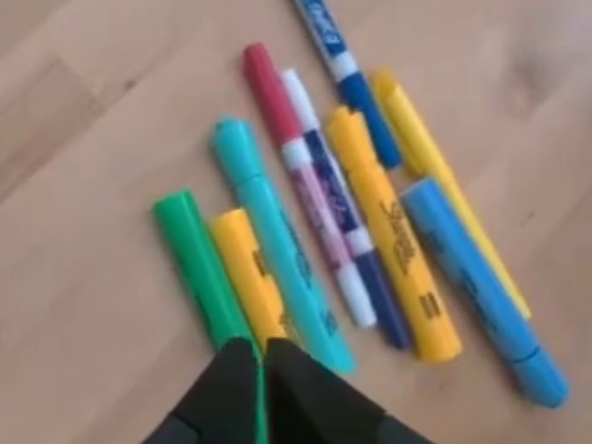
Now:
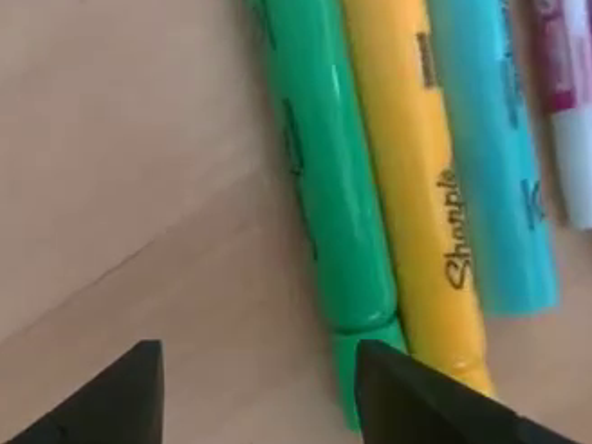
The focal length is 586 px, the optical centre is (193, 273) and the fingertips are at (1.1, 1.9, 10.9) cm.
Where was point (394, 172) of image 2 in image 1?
[257, 321]
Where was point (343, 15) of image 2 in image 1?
[216, 249]
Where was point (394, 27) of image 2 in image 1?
[241, 250]
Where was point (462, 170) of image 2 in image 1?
[290, 312]
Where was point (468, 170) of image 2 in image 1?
[293, 312]
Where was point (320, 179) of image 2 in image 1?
[219, 328]
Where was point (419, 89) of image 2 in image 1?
[258, 276]
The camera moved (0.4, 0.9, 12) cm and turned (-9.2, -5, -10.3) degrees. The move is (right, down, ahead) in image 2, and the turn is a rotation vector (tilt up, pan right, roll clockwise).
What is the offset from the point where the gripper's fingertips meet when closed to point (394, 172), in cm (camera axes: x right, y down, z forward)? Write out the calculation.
Same point in image 1: (257, 321)
Lens distortion: small
Without the rotation = (257, 321) rotated by (9.2, 5, 10.3) degrees = (308, 243)
Parallax in x = 308 - 394 = -86 px
Pixels from centre = 308 - 193 = 115 px
Depth = (focal length · move right - pixels from centre · move ahead) / parallax = (586 · 0.4 - 115 · 12) / (-86) = (234.4 - 1380) / (-86) = -1145.6 / (-86) = 13.3 cm
Right of the camera = (x - centre x) · depth / focal length = (394 - 193) · 13.3 / 586 = 4.6 cm
Down from the camera = (y - centre y) · depth / focal length = (172 - 273) · 13.3 / 586 = -2.3 cm
Offset = (right, down, depth) - fingertips = (4.6, -2.3, 13.3) - (1.1, 1.9, 10.9) = (3.5, -4.2, 2.4) cm
Would the fingertips close on that exact spot? no
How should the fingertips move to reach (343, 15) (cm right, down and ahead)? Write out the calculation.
Same point in image 1: (216, 249)
Lens distortion: small
Without the rotation = (216, 249) rotated by (9.2, 5, 10.3) degrees = (281, 163)
Parallax in y = 163 - 15 = 148 px
Pixels from centre = 163 - 273 = -110 px
Depth = (focal length · move down - pixels from centre · move ahead) / parallax = (586 · 0.9 - (-110) · 12) / 148 = (527.4 - (-1320)) / 148 = 1847.4 / 148 = 12.5 cm
Right of the camera = (x - centre x) · depth / focal length = (343 - 193) · 12.5 / 586 = 3.2 cm
Down from the camera = (y - centre y) · depth / focal length = (15 - 273) · 12.5 / 586 = -5.5 cm
Offset = (right, down, depth) - fingertips = (3.2, -5.5, 12.5) - (1.1, 1.9, 10.9) = (2.1, -7.4, 1.6) cm
Would the fingertips close on that exact spot? no
